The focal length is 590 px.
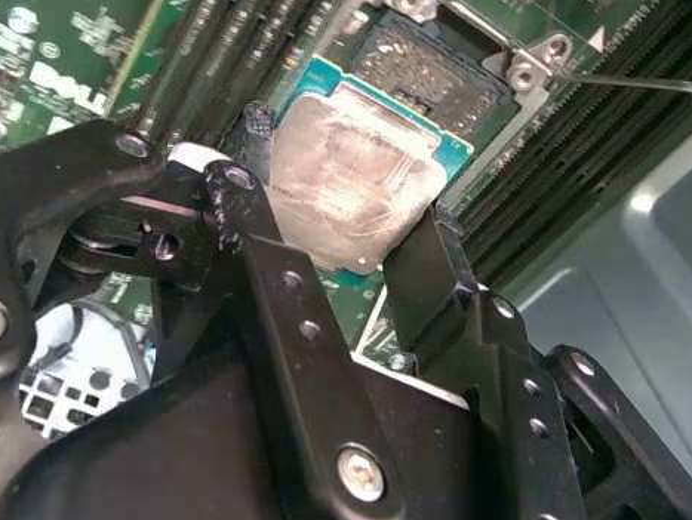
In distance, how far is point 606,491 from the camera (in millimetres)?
103

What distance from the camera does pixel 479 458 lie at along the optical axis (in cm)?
8.7

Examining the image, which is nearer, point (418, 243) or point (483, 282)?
point (418, 243)

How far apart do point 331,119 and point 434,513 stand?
0.281 ft

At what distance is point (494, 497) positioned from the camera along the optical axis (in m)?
0.077

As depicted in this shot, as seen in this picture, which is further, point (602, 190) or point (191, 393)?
point (602, 190)

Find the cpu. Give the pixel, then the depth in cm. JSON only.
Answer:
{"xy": [356, 188], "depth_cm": 14.2}

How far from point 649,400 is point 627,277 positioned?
4.5 cm

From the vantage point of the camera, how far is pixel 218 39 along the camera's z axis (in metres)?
0.178

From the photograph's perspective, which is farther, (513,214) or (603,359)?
(513,214)

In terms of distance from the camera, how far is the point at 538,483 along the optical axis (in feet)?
0.260

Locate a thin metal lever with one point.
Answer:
(660, 86)

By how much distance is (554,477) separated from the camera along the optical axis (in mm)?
82

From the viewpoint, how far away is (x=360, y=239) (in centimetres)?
15.0

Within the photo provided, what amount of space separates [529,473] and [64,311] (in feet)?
0.806

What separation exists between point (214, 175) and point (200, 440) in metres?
0.058

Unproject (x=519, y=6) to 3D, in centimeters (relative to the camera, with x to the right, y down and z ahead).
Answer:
(5.3, -7.8, 17.9)

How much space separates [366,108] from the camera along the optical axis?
0.133 m

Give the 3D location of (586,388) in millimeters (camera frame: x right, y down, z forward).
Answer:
(43, 23, 111)
